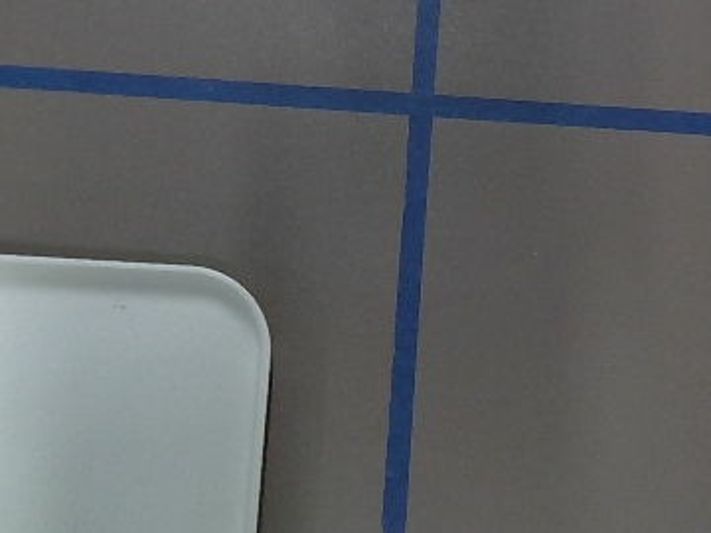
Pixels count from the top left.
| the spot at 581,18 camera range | 0.399 meters |
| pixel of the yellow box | not in this picture |
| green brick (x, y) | not in this picture |
